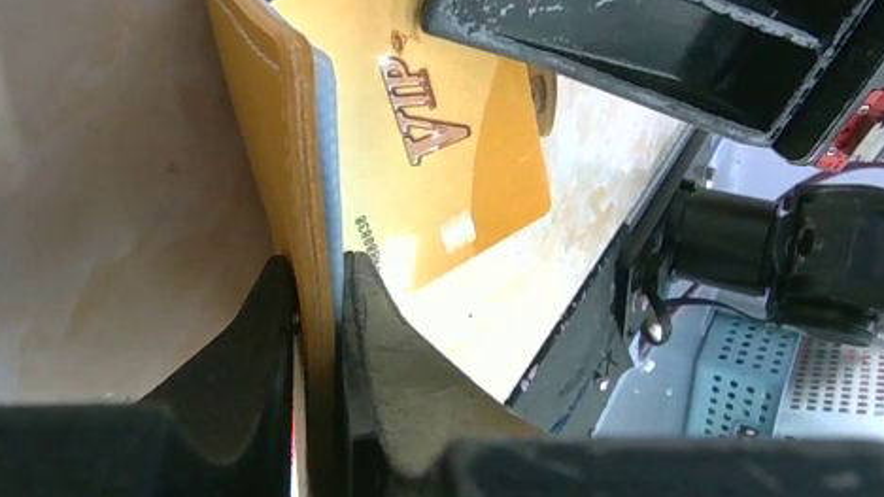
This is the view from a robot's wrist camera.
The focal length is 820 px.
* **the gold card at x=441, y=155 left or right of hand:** Right
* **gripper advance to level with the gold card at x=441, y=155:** 0.04 meters
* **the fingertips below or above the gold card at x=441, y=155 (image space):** Below
